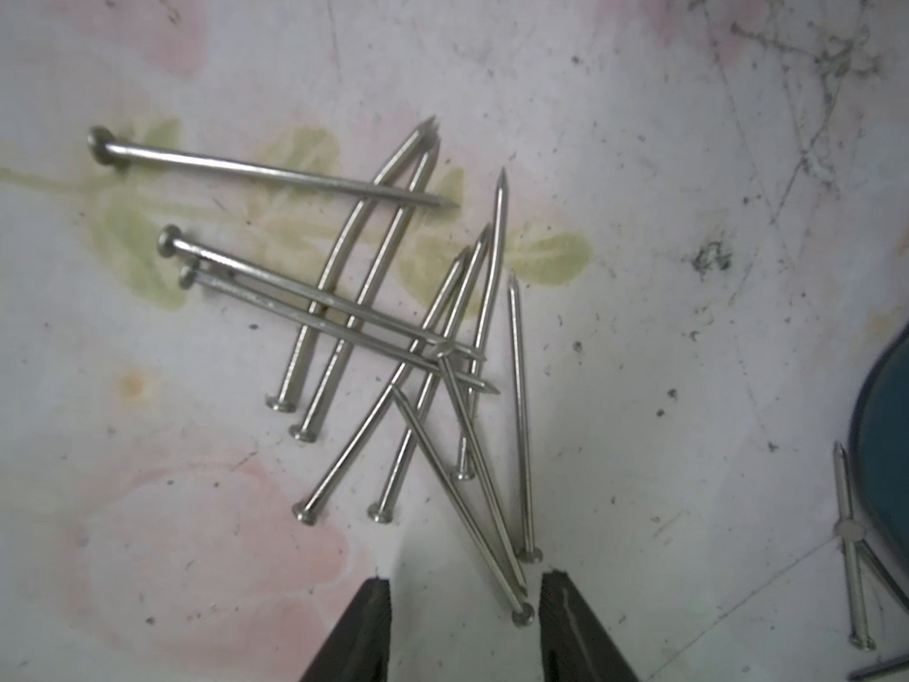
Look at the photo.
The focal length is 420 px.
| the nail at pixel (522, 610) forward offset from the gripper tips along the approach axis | 0.016 meters |
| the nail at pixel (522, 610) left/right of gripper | Right |
